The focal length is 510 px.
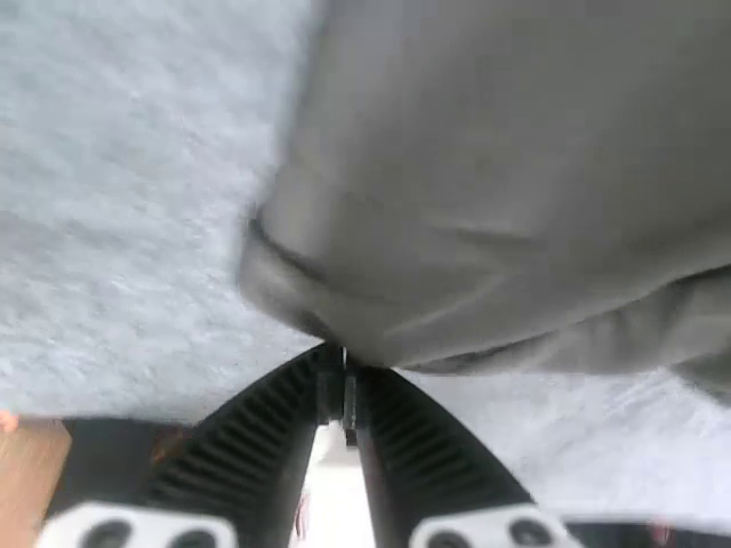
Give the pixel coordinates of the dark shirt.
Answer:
(491, 171)

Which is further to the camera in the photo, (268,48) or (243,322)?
(243,322)

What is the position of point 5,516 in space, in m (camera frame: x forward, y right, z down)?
(0.255, -0.187, 0.122)

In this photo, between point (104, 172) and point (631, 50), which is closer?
point (631, 50)

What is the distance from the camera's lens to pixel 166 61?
0.102m

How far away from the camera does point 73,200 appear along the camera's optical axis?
0.134 metres

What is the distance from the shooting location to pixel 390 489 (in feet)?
0.280

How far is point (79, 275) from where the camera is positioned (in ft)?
0.521

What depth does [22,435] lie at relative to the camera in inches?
9.73

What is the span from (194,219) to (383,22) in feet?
0.244

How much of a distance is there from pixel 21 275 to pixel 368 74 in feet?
0.426

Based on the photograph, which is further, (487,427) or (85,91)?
(487,427)

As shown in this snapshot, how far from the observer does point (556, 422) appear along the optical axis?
0.233 m

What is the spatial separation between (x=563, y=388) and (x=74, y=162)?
18.4 centimetres

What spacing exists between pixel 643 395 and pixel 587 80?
0.157 metres

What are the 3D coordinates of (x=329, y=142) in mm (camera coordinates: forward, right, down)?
(112, -10, -29)

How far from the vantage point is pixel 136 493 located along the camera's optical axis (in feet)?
0.261

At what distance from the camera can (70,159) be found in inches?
4.82
